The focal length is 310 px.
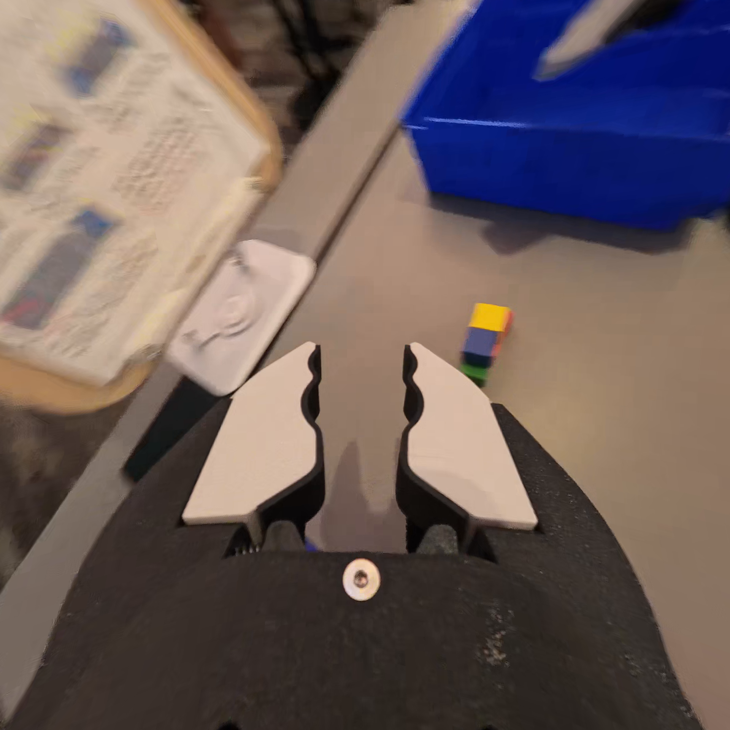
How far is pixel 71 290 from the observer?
24.3 cm

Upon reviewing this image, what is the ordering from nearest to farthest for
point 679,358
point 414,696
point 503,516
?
1. point 414,696
2. point 503,516
3. point 679,358

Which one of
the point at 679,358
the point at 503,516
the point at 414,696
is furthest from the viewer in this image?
the point at 679,358

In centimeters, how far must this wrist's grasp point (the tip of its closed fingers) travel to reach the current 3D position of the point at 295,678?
11.6

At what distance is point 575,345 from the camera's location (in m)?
0.294

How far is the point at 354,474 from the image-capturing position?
319 mm

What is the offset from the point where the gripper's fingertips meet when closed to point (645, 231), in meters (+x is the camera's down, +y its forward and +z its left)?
(-0.126, 0.164, -0.283)

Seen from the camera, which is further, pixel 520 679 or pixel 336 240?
pixel 336 240

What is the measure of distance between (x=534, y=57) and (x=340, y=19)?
2.581 m

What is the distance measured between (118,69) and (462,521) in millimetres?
376

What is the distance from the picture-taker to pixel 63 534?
1.367 feet

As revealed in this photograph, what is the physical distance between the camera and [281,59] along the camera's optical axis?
85.33 inches

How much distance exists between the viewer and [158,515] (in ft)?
0.202

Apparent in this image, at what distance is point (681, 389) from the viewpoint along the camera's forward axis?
0.256 metres

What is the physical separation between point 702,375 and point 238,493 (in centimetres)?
36.2

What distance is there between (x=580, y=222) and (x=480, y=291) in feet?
0.417

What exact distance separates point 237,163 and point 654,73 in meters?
0.467

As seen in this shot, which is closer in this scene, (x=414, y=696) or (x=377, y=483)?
(x=414, y=696)

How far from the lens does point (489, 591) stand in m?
0.048

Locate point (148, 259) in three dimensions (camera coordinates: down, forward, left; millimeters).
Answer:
(-93, 270, 191)

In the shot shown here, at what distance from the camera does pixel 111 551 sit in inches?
2.19

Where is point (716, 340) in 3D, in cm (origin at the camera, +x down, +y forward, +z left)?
(-2.0, 26.0, -29.8)

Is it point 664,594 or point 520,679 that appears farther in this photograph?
point 664,594

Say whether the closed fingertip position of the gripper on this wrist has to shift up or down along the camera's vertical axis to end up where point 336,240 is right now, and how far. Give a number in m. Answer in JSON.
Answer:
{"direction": "up", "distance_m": 0.172}

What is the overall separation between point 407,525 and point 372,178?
0.463 m

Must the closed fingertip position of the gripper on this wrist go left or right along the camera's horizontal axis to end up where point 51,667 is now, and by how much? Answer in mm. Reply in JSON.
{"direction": "left", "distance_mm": 43}

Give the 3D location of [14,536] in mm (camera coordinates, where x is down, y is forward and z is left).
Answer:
(826, 1478, 1690)
